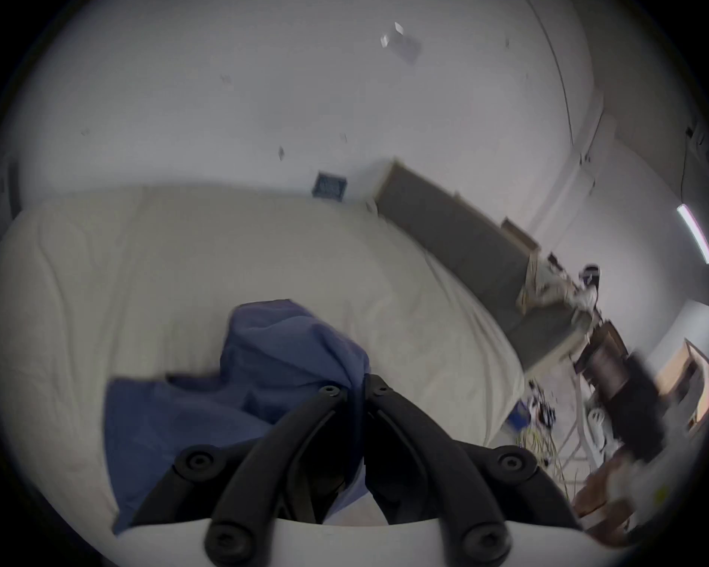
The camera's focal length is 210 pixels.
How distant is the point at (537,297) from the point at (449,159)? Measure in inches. 48.3 in
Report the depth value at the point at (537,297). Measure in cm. 49.6 cm
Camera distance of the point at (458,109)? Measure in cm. 96.5 cm
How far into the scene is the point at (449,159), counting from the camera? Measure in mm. 1276 mm
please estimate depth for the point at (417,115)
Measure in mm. 931 mm
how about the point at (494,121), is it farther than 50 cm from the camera Yes
